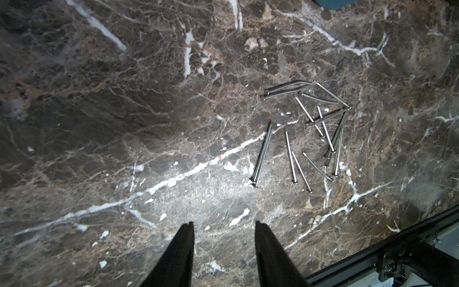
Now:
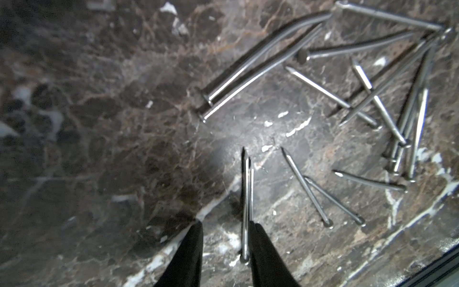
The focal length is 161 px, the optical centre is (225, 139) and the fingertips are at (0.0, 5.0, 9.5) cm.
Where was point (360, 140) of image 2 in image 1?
[315, 141]
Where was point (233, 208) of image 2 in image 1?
[257, 148]
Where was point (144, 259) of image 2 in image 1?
[211, 156]
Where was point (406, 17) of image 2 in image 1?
[337, 97]
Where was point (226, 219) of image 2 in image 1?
[252, 153]
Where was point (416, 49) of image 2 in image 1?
[340, 111]
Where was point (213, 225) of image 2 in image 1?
[246, 153]
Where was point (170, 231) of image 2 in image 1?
[228, 146]
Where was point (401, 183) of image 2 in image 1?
[332, 177]
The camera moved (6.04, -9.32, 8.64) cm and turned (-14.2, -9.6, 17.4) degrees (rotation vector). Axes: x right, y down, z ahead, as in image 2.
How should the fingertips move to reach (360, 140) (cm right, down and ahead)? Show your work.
In image 1: (315, 141)
Lens distortion: small
Without the rotation = (315, 141) rotated by (14.2, 9.6, -17.4) degrees = (350, 62)
Shift in y = 62 - 140 = -78 px
Pixels from centre = 62 - 139 = -77 px
Depth = (focal length × move down - pixels from centre × move ahead) / shift = (161 × (-9.32) - (-77) × 8.64) / (-78) = (-1500.52 - (-665.28)) / (-78) = -835.24 / (-78) = 10.7 cm
Right of the camera = (x - centre x) × depth / focal length = (360 - 225) × 10.7 / 161 = 9.0 cm
Down from the camera = (y - centre y) × depth / focal length = (140 - 139) × 10.7 / 161 = 0.1 cm
Offset = (right, down, depth) - fingertips = (9.0, 0.1, 10.7) - (0.0, 5.0, 9.5) = (9.0, -4.9, 1.2) cm
Is that point where the fingertips would close? no
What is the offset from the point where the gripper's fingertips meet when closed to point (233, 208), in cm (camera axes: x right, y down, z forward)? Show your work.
In image 1: (257, 148)
Lens distortion: small
Without the rotation = (257, 148) rotated by (14.2, 9.6, -17.4) degrees = (282, 92)
Shift in y = 92 - 208 = -116 px
Pixels from centre = 92 - 139 = -47 px
Depth = (focal length × move down - pixels from centre × move ahead) / shift = (161 × (-9.32) - (-47) × 8.64) / (-116) = (-1500.52 - (-406.08)) / (-116) = -1094.44 / (-116) = 9.4 cm
Right of the camera ≈ 0.5 cm
Down from the camera ≈ 3.7 cm
Offset = (right, down, depth) - fingertips = (0.5, 3.7, 9.4) - (0.0, 5.0, 9.5) = (0.5, -1.3, -0.1) cm
Is that point where the fingertips would close? maybe
